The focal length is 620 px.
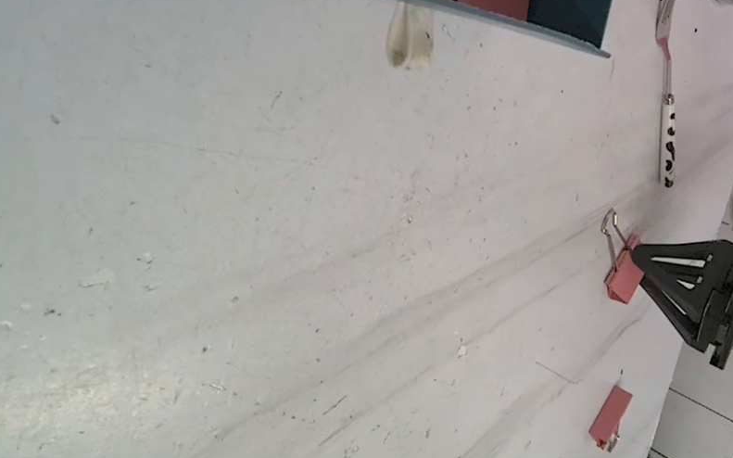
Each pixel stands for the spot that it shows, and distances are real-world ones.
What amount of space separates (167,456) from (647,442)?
0.635m

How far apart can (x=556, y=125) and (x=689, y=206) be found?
11.98 inches

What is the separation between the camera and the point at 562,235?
1.393ft

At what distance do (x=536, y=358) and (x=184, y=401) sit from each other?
0.268 metres

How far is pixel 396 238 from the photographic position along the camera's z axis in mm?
312

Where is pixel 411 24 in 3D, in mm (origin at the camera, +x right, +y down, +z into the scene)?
(21, -83, 273)

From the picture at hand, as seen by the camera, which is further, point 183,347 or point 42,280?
point 183,347

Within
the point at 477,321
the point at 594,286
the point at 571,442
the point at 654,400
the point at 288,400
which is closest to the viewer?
the point at 288,400

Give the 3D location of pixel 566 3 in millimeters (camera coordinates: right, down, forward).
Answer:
(91, -97, 270)

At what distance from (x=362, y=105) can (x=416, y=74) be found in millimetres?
32

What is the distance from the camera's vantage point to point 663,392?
70.8 centimetres

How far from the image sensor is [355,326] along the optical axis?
0.313 metres

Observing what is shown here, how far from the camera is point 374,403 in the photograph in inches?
13.46

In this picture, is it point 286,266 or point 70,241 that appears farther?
point 286,266

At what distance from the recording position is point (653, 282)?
44.9cm

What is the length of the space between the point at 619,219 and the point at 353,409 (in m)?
0.270

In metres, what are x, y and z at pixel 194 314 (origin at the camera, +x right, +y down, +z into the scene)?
(-0.057, 0.028, 0.255)

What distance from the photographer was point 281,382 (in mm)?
294

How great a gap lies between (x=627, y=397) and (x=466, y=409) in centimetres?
27.4

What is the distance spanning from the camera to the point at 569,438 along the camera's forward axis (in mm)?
545

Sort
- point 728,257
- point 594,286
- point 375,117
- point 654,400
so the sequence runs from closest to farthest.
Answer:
point 375,117
point 728,257
point 594,286
point 654,400

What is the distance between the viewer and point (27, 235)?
0.212 meters

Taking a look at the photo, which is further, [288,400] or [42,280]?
[288,400]
